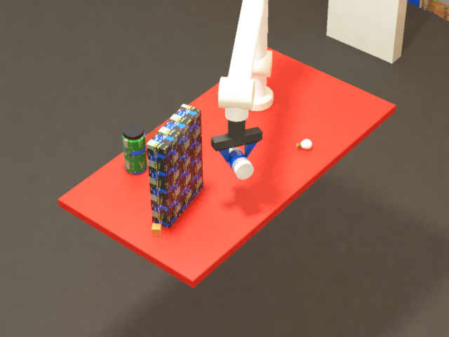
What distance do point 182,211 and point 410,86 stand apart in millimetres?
2180

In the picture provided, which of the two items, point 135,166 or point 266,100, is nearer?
point 135,166

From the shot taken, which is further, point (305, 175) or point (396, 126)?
point (396, 126)

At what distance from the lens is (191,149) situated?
3.124m

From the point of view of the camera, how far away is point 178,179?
3.102 metres

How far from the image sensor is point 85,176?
463.4 cm

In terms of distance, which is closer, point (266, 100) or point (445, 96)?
point (266, 100)

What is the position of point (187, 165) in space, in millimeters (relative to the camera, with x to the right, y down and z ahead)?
(-104, -9, 3130)

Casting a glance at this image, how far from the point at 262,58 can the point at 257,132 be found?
431 millimetres

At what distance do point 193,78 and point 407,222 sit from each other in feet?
4.290

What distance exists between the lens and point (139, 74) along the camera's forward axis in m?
5.180

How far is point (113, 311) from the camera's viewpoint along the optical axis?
406.4 centimetres

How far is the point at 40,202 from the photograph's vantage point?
4.515 m

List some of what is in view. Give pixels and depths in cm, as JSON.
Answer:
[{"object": "box", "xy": [175, 165], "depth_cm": 305.6}]

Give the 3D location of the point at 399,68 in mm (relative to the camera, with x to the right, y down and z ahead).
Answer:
(817, -466, 5192)

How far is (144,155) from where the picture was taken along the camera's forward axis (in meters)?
3.293

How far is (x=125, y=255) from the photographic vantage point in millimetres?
4279
